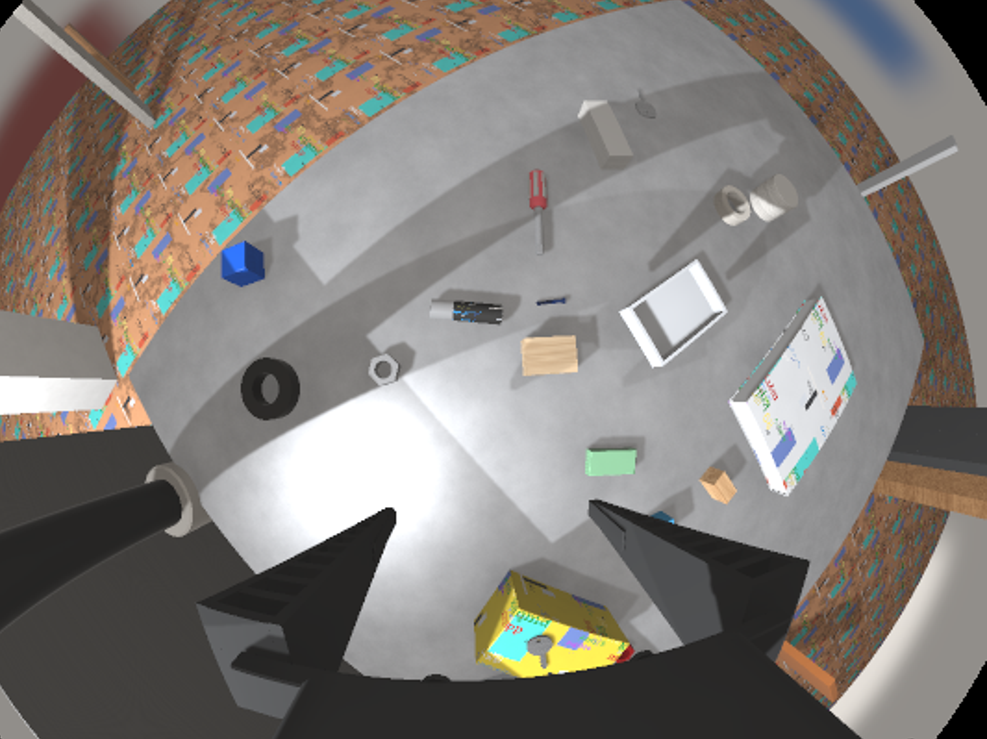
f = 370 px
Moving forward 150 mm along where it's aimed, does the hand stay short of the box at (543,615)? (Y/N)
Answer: N
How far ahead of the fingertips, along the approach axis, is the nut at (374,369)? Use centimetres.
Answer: 17.1 cm
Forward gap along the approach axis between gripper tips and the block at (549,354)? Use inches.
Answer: 6.1 in
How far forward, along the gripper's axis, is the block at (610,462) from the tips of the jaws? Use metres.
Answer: 0.168 m
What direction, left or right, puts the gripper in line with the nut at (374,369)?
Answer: left
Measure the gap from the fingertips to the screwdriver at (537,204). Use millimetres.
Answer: 294 mm
